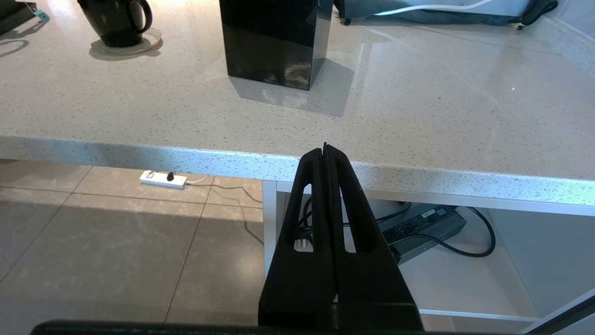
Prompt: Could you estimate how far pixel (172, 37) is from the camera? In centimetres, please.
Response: ~52.7 cm.

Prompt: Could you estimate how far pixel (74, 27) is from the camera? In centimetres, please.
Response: ~53.3 cm.

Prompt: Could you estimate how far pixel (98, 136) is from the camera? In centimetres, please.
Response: ~33.9 cm.

